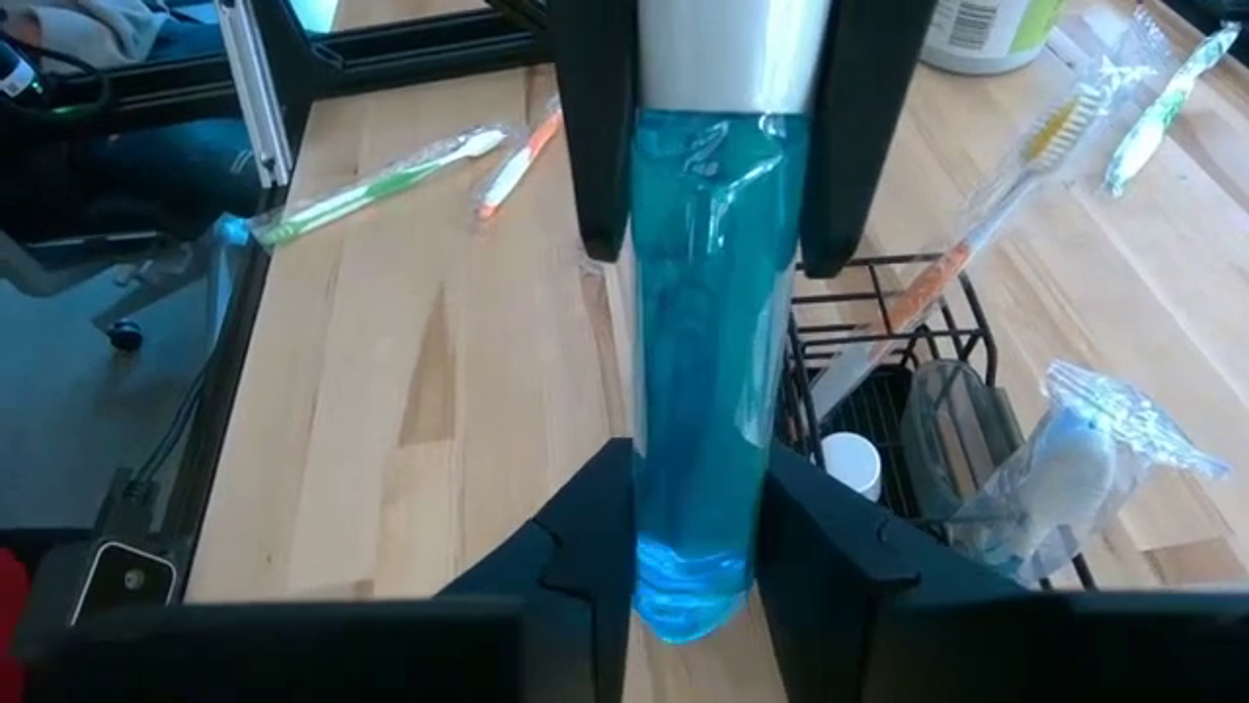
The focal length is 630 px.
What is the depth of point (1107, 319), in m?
0.350
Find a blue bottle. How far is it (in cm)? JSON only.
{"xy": [717, 163], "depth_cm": 6.7}
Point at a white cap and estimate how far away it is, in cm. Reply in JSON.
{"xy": [730, 49], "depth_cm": 6.3}
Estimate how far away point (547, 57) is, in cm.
53.7
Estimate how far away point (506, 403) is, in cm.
35.1
